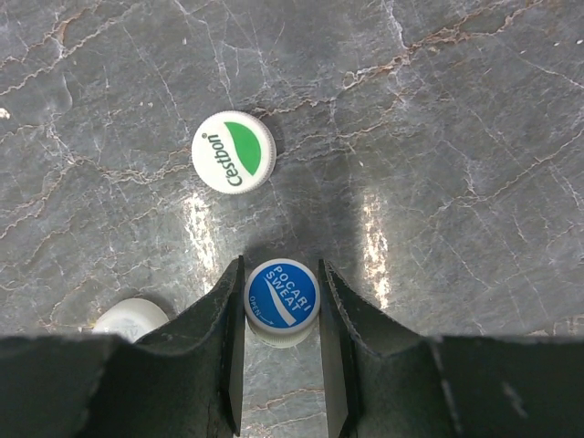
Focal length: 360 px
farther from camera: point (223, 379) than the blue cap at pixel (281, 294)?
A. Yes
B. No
B
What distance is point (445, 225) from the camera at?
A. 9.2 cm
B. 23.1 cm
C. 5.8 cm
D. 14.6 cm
D
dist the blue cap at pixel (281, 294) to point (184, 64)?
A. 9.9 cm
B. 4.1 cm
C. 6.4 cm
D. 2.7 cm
A
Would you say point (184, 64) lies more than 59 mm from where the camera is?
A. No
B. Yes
B
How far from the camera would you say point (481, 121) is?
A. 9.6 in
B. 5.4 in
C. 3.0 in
B
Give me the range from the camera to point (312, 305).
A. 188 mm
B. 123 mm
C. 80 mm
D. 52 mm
B
